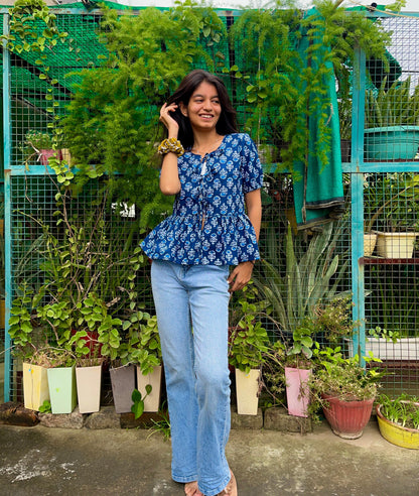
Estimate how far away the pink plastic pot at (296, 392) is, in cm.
265.6
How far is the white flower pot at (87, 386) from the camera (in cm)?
273.4
